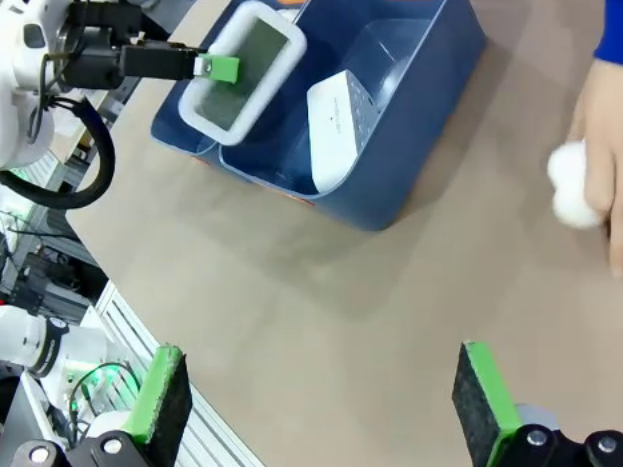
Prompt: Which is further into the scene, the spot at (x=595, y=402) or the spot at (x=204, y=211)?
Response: the spot at (x=204, y=211)

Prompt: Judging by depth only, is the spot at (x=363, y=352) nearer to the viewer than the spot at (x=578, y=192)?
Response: no

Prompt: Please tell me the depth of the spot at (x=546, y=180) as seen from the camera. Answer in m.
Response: 0.374 m

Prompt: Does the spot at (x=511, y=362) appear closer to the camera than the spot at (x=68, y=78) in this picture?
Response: yes

